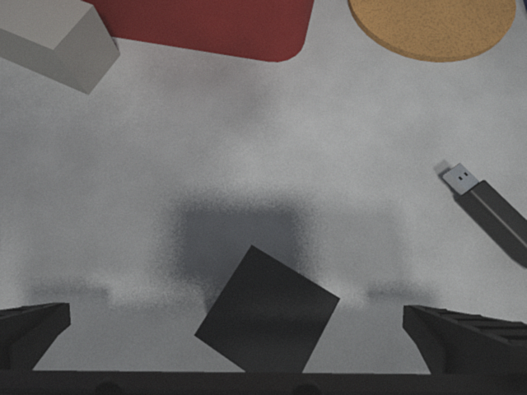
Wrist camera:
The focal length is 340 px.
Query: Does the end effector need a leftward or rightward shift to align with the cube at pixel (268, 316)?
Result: Right
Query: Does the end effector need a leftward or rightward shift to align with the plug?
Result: Right
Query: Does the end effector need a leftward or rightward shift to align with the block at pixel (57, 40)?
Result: Left
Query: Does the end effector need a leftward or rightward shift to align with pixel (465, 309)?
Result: Right
